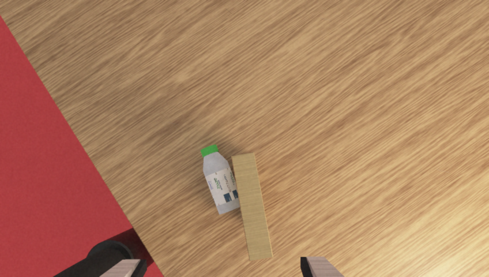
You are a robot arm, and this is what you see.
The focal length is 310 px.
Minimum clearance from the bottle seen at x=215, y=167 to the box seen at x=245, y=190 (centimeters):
0.6
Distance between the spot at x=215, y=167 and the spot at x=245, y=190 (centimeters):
17.8
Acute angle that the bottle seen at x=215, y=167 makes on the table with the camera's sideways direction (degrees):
69
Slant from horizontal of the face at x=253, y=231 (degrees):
0
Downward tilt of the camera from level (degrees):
84
